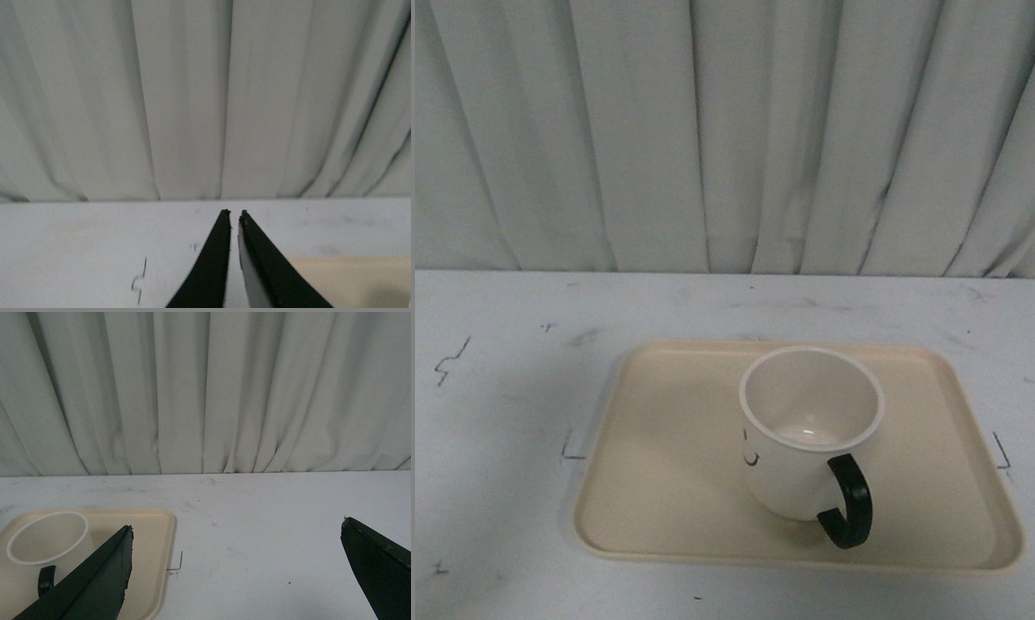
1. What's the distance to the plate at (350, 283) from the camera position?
Approx. 361 millimeters
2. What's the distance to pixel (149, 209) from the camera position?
Approx. 503 millimeters
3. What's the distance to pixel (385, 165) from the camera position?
Approx. 455 millimeters
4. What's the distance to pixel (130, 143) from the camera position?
Approx. 415 millimeters
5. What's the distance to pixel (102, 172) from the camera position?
Approx. 452 millimeters
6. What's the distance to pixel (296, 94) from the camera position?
Approx. 369 millimeters
